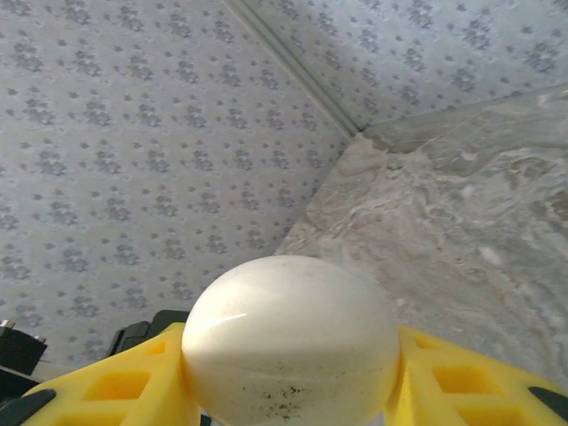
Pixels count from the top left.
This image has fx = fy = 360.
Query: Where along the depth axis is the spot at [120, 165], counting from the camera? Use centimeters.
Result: 66.4 centimeters
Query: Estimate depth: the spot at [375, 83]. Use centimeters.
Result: 71.1 centimeters
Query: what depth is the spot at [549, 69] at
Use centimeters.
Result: 47.6 centimeters
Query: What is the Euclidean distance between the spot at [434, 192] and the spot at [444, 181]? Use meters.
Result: 0.021 meters
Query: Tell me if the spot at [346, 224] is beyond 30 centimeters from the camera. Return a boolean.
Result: true
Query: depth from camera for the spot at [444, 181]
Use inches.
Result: 20.1 inches
